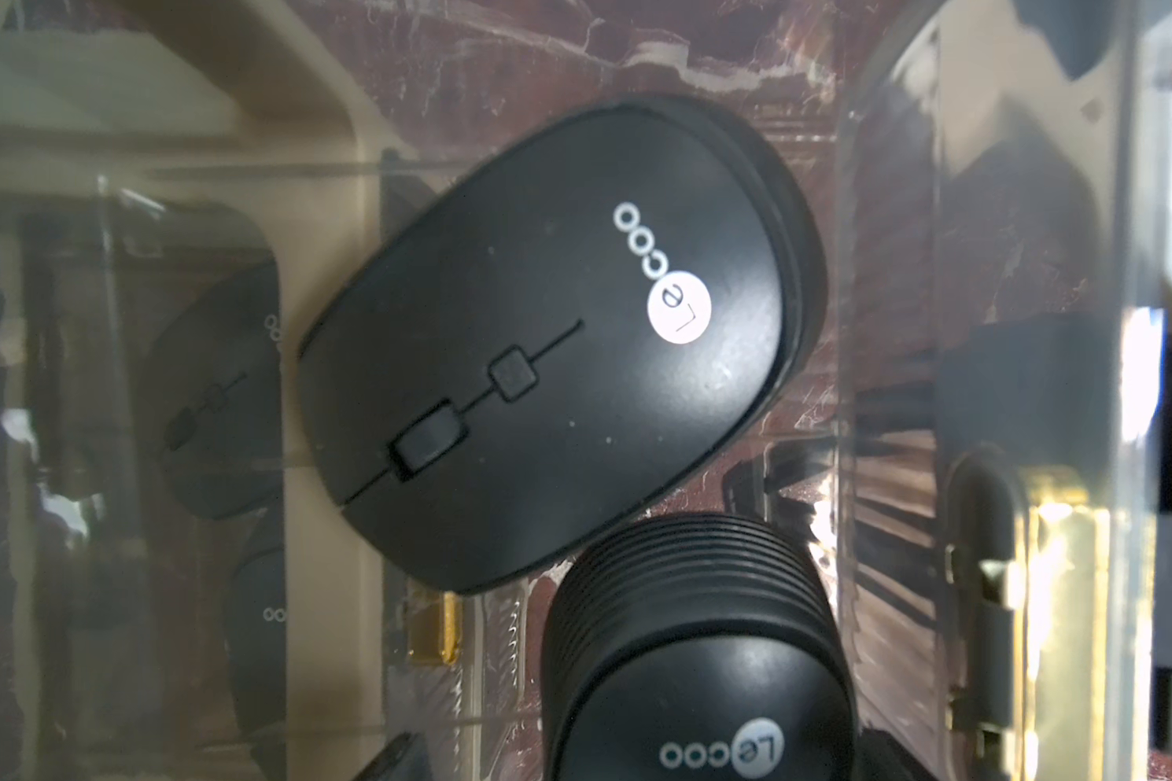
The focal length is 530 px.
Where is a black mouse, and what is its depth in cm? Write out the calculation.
Position in the image: (575, 328)
Endpoints: (452, 189), (673, 487)
Apparent size = √((673 − 452)² + (487 − 189)²) = 371 px
Actual size ≈ 5.6 cm
Distance = focal length × actual size ÷ apparent size = 530 × 5.6 ÷ 371 = 8.0 cm
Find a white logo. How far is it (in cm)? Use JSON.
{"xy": [753, 754], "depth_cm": 8.5}
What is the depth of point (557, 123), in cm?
8.1
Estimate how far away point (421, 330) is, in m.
0.086
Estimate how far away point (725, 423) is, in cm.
8.3
